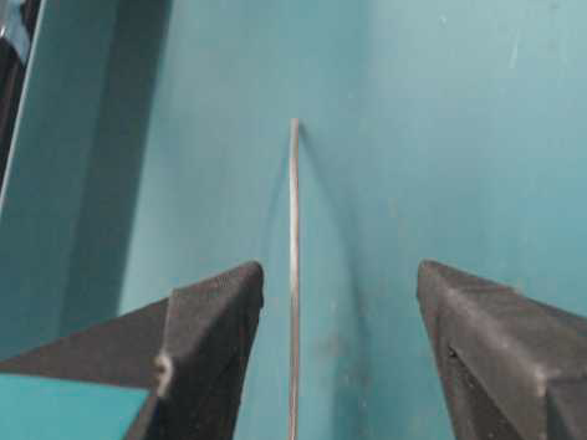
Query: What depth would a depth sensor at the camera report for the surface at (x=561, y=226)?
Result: 21.1 centimetres.
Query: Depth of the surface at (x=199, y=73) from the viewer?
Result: It's 21.8 centimetres away.
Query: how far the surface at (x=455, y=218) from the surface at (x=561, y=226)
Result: Just about 2.8 centimetres.
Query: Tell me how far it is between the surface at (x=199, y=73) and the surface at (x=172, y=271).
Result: Just about 5.4 centimetres.
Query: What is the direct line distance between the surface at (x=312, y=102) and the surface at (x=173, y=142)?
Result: About 3.8 centimetres apart.
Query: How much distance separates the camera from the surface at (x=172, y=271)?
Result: 20.4 centimetres, roughly.
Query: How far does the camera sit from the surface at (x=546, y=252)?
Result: That's 20.9 centimetres.
